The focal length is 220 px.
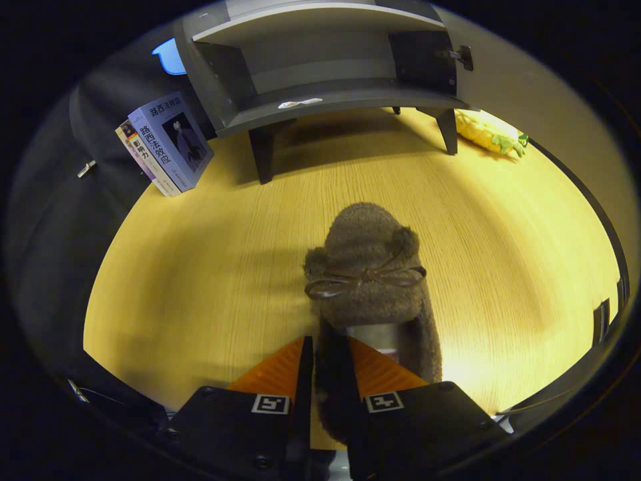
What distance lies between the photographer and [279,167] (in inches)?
14.06

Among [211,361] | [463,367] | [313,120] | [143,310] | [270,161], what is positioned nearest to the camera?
[463,367]

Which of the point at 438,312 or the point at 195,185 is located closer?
the point at 438,312

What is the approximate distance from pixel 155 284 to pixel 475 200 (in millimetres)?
474

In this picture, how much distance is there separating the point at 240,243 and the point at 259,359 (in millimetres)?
160

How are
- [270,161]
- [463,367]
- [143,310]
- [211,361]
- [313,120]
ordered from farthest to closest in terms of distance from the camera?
[313,120]
[270,161]
[143,310]
[211,361]
[463,367]

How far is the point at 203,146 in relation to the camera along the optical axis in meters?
0.430

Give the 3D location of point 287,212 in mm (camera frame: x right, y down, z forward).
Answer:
(-43, -42, 281)

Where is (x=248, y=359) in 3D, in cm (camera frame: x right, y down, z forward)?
(-7.1, 12.9, 17.3)

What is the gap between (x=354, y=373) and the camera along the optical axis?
84 mm

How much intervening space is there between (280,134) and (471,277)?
494mm

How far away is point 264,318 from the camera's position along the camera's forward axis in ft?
0.648

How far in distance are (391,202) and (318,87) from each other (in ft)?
0.896

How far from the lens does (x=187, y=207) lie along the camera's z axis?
35.1 centimetres

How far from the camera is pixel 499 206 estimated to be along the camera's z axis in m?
0.226

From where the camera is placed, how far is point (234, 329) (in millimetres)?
195

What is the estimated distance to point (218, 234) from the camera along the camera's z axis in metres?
0.285

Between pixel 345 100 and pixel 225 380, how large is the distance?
376mm

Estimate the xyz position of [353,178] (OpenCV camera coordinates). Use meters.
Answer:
(0.047, -0.102, 0.300)

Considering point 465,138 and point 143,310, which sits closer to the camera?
point 143,310

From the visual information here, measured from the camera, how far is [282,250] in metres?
0.245

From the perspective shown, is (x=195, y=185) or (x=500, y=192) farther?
(x=195, y=185)

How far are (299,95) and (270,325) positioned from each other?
14.00 inches
